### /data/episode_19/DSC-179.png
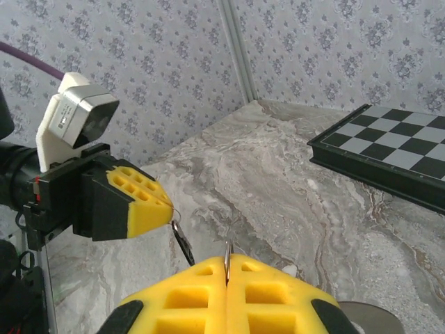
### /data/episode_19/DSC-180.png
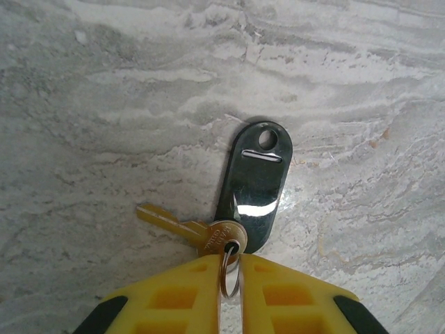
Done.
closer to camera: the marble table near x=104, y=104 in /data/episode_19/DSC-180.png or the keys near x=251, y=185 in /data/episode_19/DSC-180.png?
the marble table
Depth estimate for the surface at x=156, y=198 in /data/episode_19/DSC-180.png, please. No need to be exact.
3 inches
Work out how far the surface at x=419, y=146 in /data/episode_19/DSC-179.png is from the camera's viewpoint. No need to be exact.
16 inches
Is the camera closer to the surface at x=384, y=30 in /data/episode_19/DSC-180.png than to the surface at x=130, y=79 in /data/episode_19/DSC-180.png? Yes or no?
no
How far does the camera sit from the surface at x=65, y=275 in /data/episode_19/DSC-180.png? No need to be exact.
3 inches
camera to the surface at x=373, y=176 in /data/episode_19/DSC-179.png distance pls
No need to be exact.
17 inches
